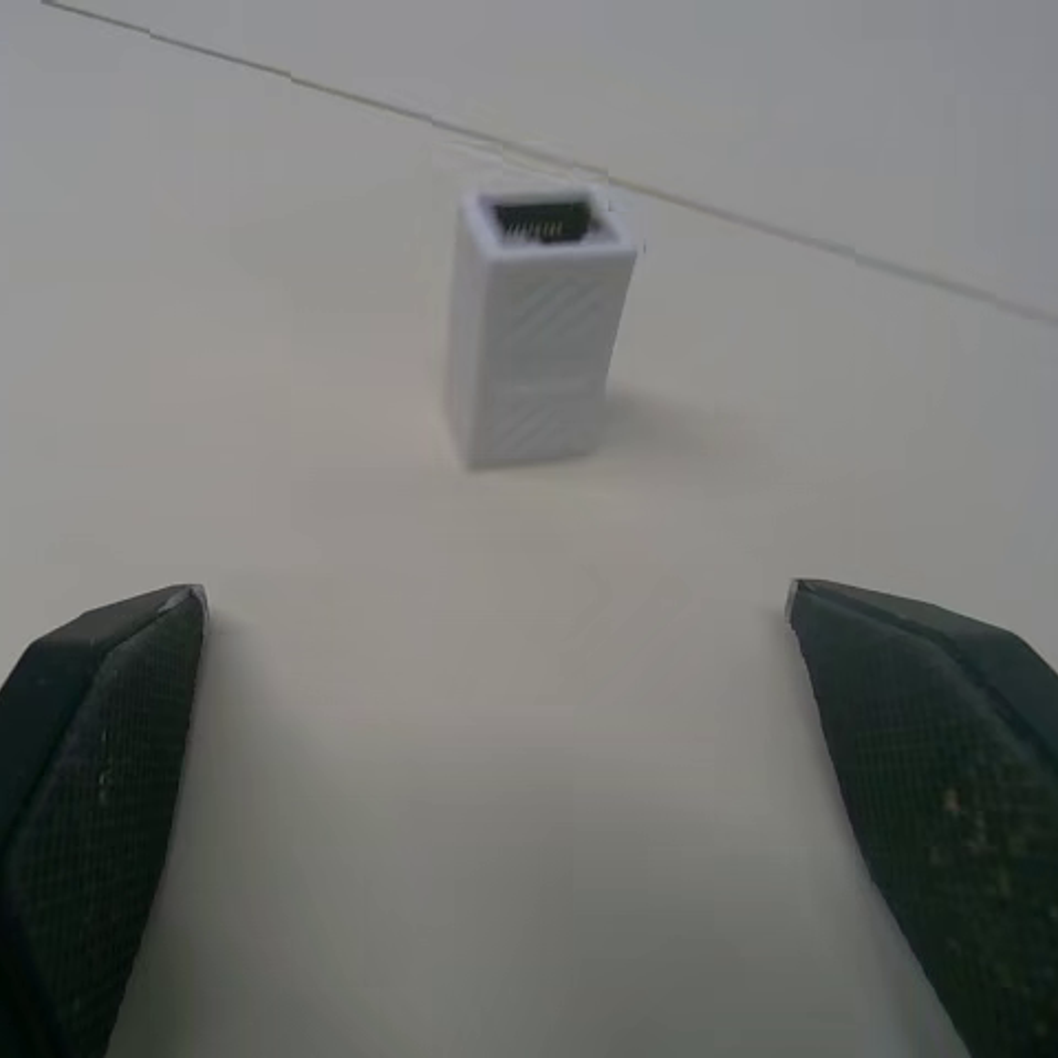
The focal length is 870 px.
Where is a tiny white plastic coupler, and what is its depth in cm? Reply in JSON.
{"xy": [536, 325], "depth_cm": 10.1}
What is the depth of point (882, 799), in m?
0.079
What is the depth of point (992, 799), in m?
0.065
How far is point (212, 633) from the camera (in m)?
0.101
